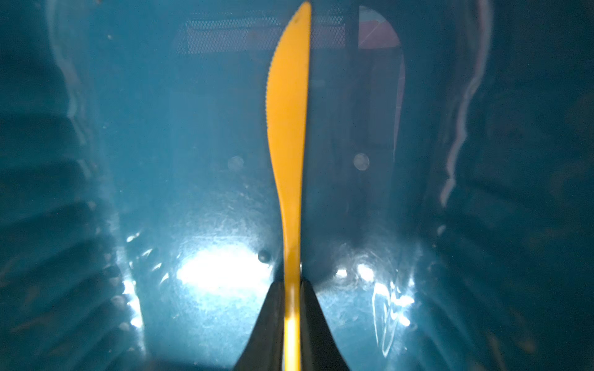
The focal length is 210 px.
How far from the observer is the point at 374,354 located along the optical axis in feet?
0.33

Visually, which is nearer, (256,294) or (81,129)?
(81,129)

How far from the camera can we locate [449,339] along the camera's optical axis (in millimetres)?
77

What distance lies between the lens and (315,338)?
63 mm

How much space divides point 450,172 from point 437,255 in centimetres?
3.1

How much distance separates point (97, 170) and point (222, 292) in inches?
2.75

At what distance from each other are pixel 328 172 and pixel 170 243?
0.07 m

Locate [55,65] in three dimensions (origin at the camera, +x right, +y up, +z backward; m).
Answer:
(-0.076, 0.034, -0.067)

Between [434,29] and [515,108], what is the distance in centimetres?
3.1

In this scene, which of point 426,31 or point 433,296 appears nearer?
point 426,31

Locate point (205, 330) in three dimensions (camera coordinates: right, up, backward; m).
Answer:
(-0.043, -0.071, -0.103)

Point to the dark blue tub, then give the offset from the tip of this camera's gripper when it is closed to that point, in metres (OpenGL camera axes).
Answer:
[96,161], offset (-0.074, 0.056, 0.015)

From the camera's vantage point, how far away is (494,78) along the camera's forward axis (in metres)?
0.06

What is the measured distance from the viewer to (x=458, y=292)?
73 mm

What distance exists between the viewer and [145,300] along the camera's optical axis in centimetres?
9.9

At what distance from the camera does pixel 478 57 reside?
62mm

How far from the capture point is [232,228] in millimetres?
87
